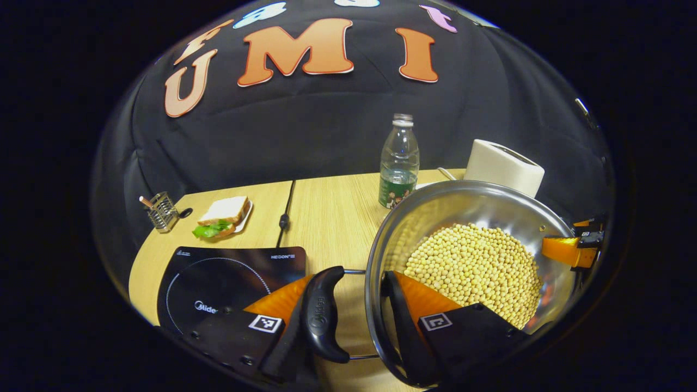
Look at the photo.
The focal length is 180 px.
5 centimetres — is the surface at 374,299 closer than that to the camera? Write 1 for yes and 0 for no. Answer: 0
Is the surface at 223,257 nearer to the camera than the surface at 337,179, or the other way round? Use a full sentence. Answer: Looking at the surface at 337,179 and the surface at 223,257, the camera sits closer to the surface at 223,257.
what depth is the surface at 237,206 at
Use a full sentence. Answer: The distance from the camera to the surface at 237,206 is 33.9 centimetres.
